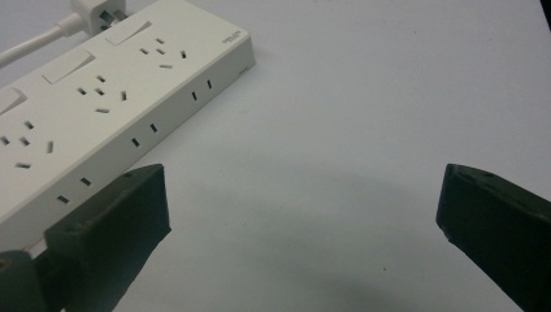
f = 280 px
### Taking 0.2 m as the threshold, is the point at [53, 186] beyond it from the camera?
no

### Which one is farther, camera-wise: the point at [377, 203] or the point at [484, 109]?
the point at [484, 109]

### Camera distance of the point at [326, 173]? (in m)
0.16 m

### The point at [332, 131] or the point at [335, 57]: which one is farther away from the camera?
the point at [335, 57]

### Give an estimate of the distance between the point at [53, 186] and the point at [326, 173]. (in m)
0.14 m

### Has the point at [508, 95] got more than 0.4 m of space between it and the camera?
no

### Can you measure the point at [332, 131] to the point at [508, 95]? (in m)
0.12 m

